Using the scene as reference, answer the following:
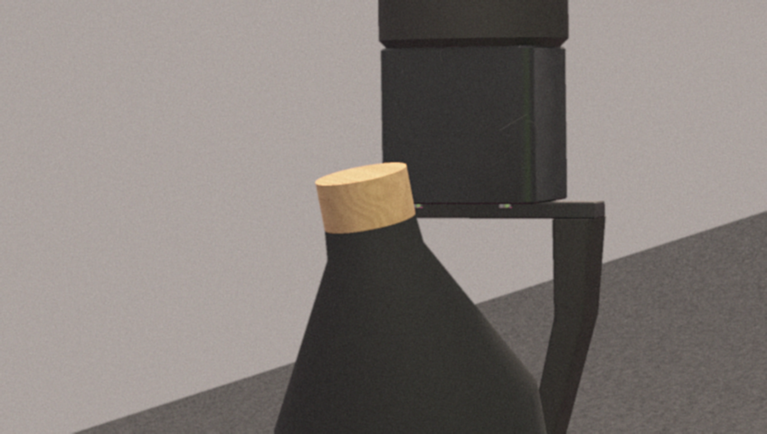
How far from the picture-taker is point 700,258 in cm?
604.3

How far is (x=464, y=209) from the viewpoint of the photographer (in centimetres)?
100.4

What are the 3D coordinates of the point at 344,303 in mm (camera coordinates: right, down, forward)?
(-13, 28, 870)

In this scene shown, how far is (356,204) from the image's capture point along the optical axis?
2.848 ft

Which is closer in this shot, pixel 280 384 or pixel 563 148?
pixel 563 148

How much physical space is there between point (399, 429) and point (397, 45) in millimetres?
188

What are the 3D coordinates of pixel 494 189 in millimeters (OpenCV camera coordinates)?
(40, -10, 982)

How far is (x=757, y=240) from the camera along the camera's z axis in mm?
6118

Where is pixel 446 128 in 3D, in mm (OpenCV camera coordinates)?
(23, -32, 987)

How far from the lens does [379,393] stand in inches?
33.75

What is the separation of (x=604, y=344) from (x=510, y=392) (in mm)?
4570

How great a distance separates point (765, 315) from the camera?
540.3 centimetres

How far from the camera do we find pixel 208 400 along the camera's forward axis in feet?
18.328

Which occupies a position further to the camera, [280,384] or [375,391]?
[280,384]

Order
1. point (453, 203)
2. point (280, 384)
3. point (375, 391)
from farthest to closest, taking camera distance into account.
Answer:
point (280, 384) → point (453, 203) → point (375, 391)

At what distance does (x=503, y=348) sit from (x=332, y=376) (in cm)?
5.8

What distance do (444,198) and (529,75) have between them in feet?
0.179

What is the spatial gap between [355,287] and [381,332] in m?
0.018

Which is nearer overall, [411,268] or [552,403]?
[411,268]

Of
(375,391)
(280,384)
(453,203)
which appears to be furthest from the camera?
(280,384)

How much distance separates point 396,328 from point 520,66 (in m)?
0.151

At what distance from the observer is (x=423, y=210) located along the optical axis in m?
1.010

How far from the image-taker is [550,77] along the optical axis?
3.274 ft
